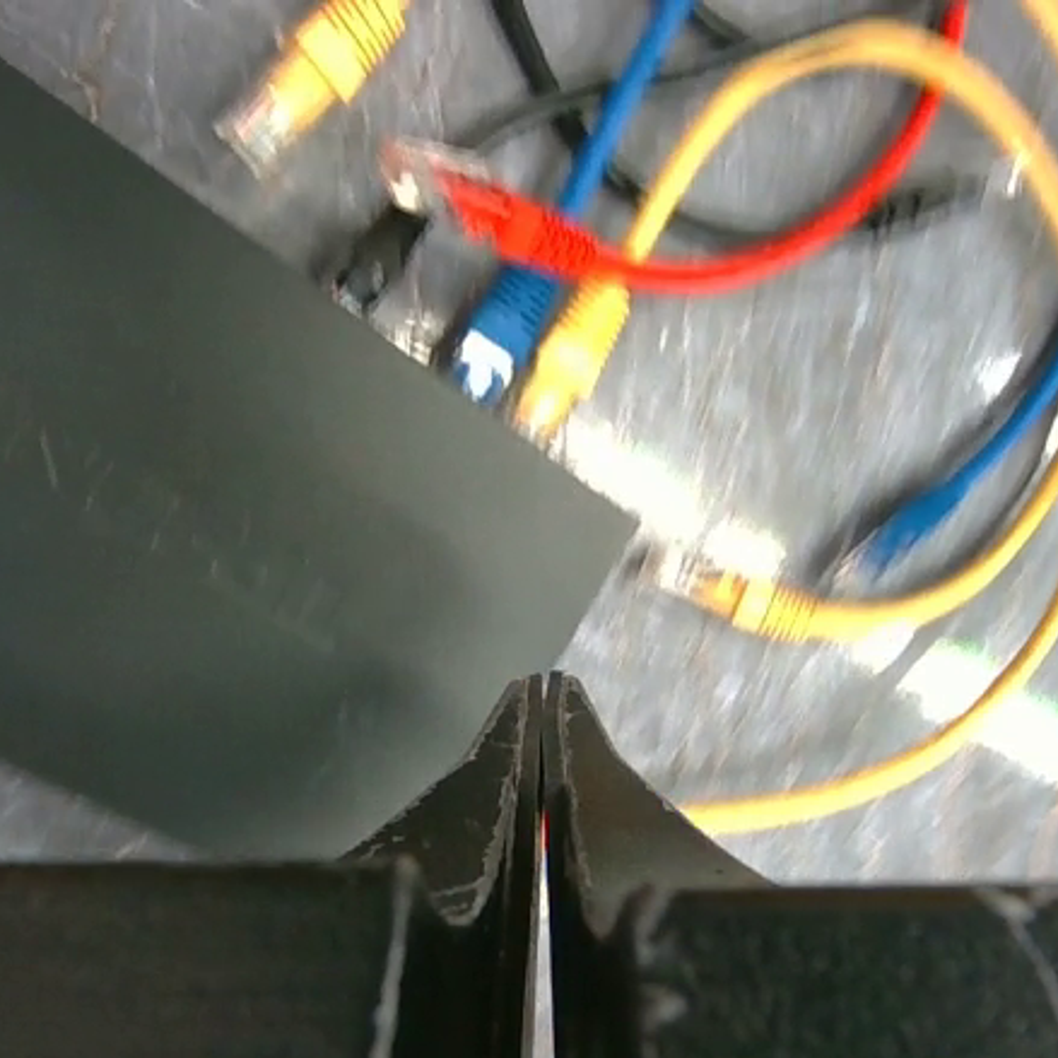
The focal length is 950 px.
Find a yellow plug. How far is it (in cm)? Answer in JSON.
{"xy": [338, 46], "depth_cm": 17.5}
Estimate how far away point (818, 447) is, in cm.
24.1
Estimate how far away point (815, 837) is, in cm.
25.1
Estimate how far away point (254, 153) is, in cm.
17.9
